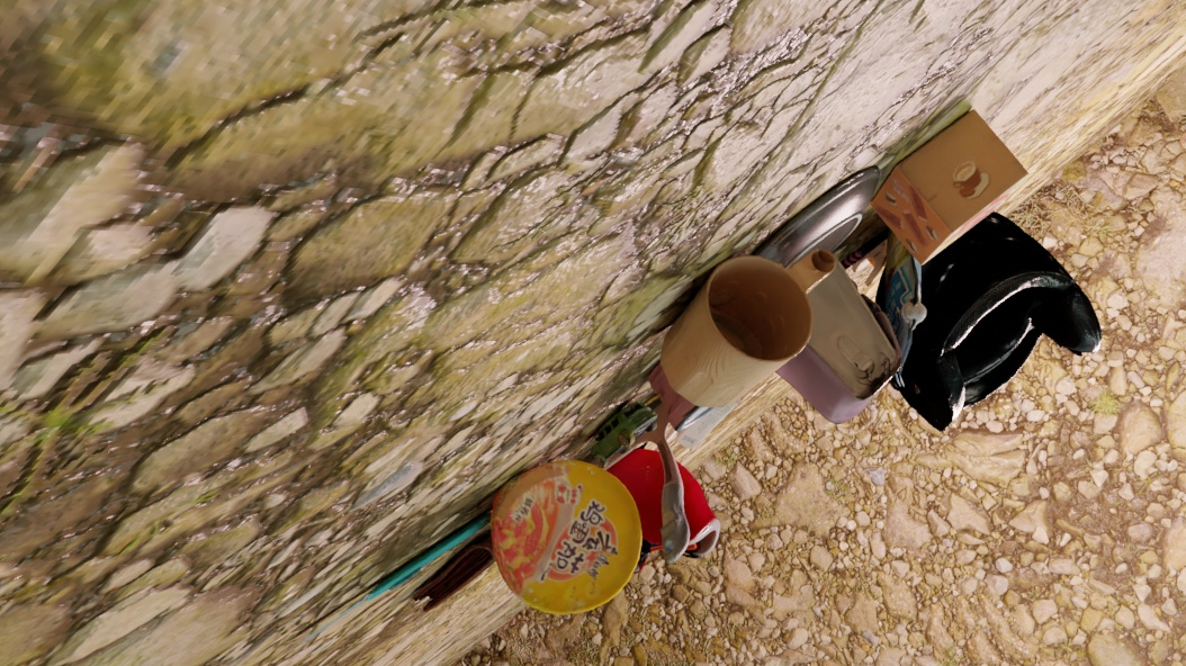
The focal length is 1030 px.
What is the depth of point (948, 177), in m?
0.889
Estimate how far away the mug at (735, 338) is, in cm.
78.2
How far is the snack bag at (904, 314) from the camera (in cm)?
108.0
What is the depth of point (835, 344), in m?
1.041
